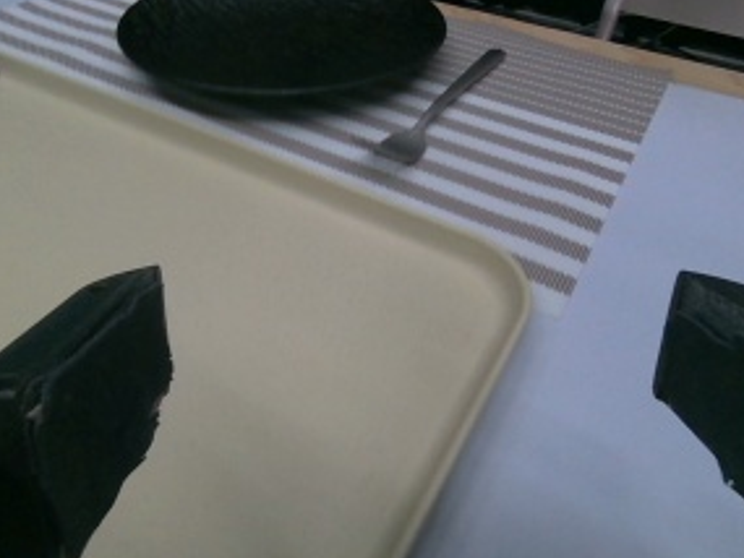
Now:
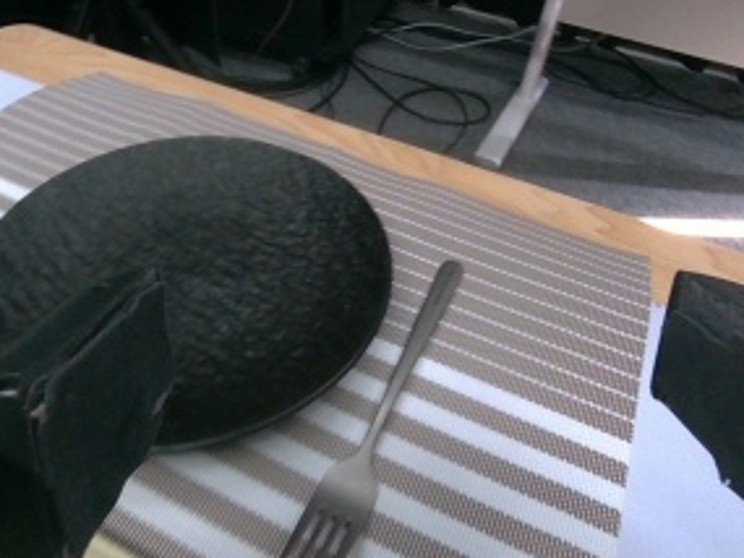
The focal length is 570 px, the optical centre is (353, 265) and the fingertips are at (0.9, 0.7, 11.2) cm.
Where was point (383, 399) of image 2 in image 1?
[430, 109]
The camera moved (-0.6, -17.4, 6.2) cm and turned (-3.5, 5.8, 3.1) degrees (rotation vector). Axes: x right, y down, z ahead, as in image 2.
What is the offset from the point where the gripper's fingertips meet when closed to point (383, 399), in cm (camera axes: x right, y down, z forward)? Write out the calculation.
Same point in image 1: (430, 109)
Lens distortion: small
Without the rotation = (430, 109) rotated by (3.5, -5.8, -3.1) degrees = (363, 70)
Disparity in y = 70 - 399 = -329 px
Pixels from centre = 70 - 265 = -195 px
Depth = (focal length * move down - pixels from centre * move ahead) / disparity = (570 * (-17.4) - (-195) * 6.2) / (-329) = (-9918 - (-1209)) / (-329) = -8709 / (-329) = 26.5 cm
Right of the camera = (x - centre x) * depth / focal length = (383 - 353) * 26.5 / 570 = 1.4 cm
Down from the camera = (y - centre y) * depth / focal length = (399 - 265) * 26.5 / 570 = 6.2 cm
Offset = (right, down, depth) - fingertips = (1.4, 6.2, 26.5) - (0.9, 0.7, 11.2) = (0.5, 5.5, 15.3) cm
Would closing now pinch that exact spot? no
